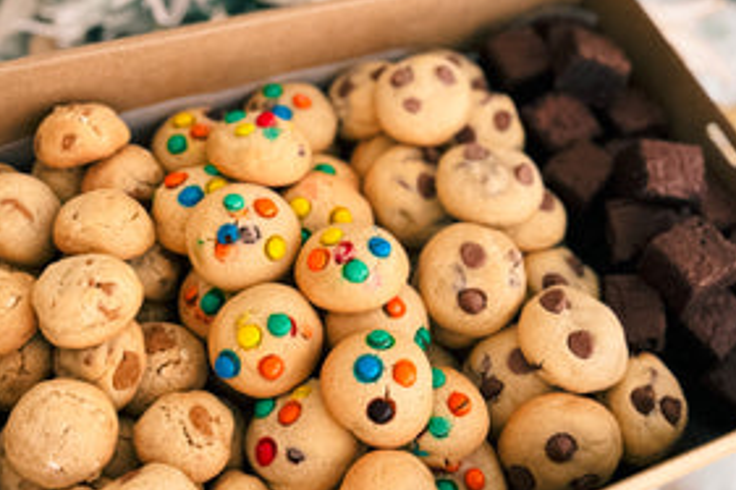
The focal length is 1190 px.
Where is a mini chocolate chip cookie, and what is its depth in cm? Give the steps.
Location: (559, 446)
Endpoints: (501, 462), (619, 433)
Size in pixels = √((619 − 501)² + (462 − 433)²) = 122 px
Real size ≈ 4.0 cm
Distance from the camera = focal length × real size ÷ size in pixels = 1190 × 4.0 ÷ 122 = 39.0 cm
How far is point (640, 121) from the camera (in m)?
0.489
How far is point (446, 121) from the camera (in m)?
0.457
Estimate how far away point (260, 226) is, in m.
0.409
